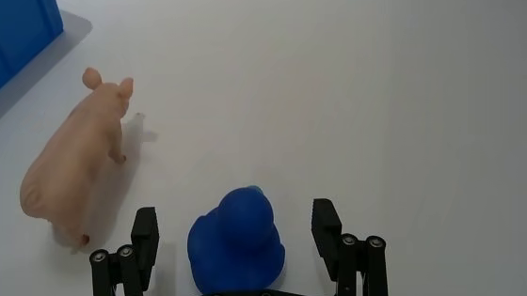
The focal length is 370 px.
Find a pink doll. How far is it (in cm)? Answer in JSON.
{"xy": [75, 166], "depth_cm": 16.5}
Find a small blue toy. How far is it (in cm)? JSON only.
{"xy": [237, 249], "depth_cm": 15.5}
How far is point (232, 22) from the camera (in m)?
0.321
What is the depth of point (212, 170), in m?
0.223
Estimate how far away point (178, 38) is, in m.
0.302
